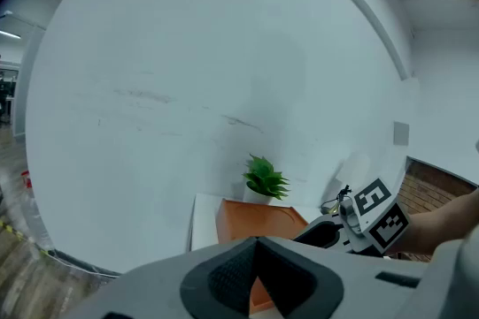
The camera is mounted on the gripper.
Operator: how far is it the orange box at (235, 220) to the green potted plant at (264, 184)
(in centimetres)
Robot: The distance is about 16.3 cm.
